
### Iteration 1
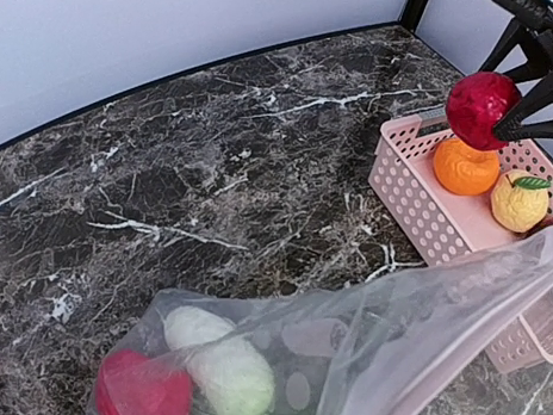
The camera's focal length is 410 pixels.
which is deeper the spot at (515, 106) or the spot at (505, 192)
The spot at (505, 192)

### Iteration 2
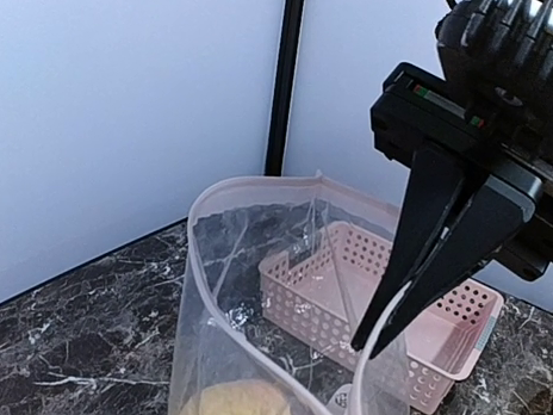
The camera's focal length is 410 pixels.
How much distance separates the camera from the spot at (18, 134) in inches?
19.4 in
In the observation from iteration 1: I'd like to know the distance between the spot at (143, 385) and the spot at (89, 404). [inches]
3.2 in
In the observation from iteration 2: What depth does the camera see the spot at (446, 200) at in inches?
5.2 in
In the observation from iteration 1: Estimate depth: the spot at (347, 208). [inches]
17.7 in
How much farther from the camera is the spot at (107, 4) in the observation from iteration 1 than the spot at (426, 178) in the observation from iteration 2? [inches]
11.6 in
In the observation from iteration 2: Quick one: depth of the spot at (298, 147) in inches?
37.9 in
